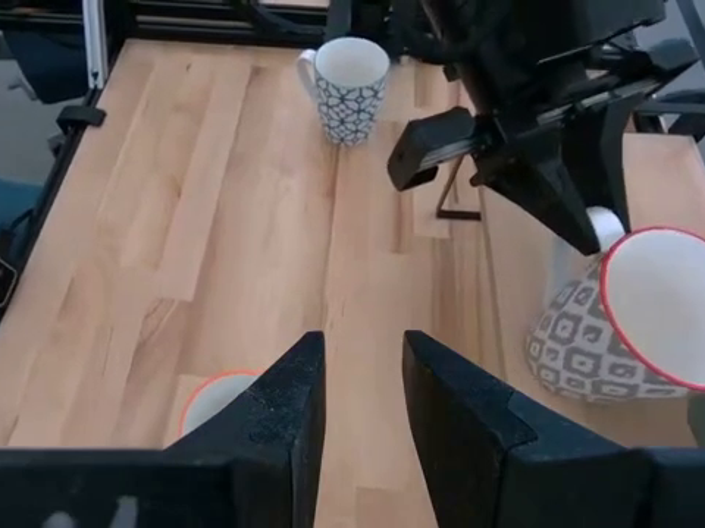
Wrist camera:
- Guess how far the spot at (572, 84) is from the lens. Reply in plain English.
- Around 0.279 m.
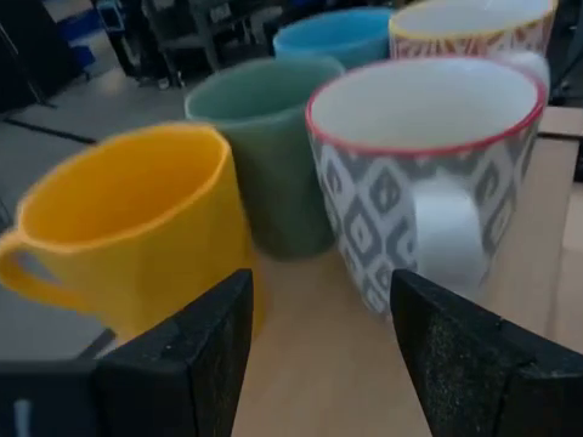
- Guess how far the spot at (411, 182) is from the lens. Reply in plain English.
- Around 0.125 m.
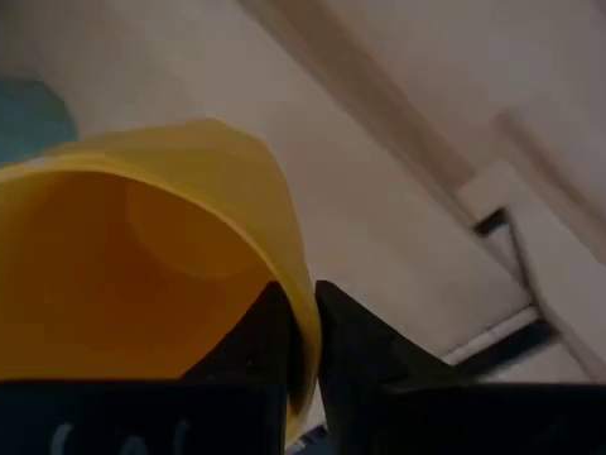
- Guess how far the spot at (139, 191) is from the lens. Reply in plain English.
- Around 0.151 m.
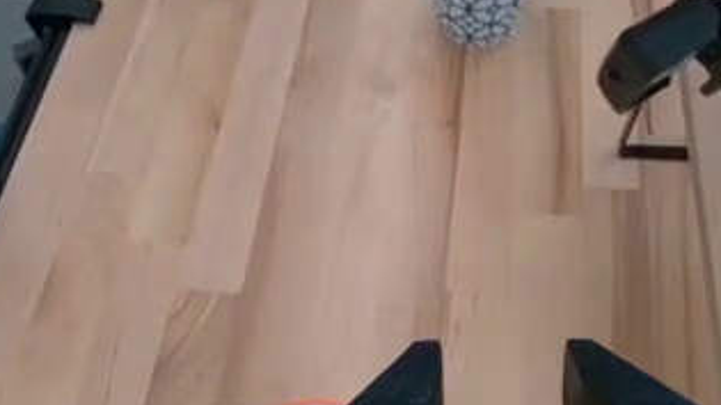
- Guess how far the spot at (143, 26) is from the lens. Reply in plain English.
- Around 0.655 m.
